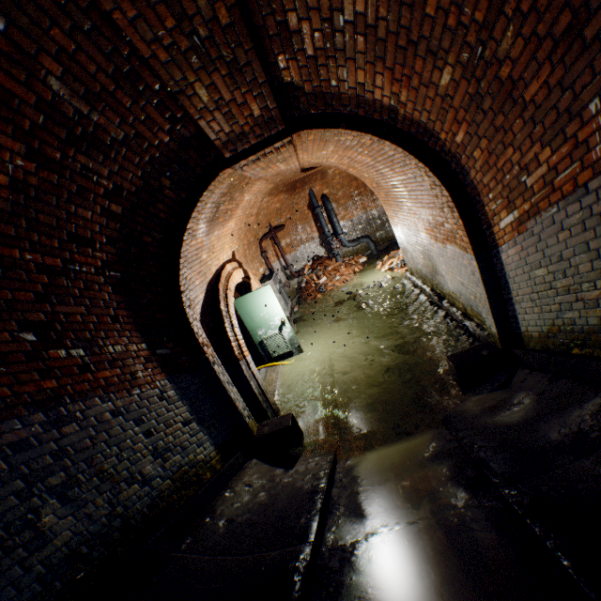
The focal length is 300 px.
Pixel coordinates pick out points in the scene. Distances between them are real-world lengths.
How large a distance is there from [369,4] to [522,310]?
3.72m

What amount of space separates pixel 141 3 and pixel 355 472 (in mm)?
5028

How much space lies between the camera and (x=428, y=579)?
6.64ft

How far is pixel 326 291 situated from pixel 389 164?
278 inches

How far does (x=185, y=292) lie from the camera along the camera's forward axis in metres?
4.46

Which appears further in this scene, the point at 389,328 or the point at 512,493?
the point at 389,328

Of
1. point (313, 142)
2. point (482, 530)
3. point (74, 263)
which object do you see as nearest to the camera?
point (482, 530)

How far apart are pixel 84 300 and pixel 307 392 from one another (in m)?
5.00

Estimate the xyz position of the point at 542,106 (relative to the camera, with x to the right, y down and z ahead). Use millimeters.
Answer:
(1823, -1462, 2266)

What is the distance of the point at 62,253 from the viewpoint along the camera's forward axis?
2.79 m

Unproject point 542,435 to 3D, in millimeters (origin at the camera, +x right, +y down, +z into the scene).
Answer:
(2295, 1279, 2852)

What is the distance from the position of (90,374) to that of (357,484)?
10.6 feet

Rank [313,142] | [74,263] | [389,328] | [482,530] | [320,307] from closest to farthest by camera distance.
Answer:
[482,530] < [74,263] < [313,142] < [389,328] < [320,307]

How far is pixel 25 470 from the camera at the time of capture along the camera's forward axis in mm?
2166

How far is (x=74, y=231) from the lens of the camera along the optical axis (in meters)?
2.85

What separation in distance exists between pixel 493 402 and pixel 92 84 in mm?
5460

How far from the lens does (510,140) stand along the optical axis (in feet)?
8.91

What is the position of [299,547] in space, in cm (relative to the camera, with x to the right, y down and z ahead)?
(-1, 222, 269)

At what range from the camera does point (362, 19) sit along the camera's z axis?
2.44 meters

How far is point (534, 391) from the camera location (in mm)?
3535

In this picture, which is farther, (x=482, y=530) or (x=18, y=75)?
(x=482, y=530)

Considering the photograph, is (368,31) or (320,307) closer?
(368,31)

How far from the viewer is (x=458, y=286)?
5777 mm
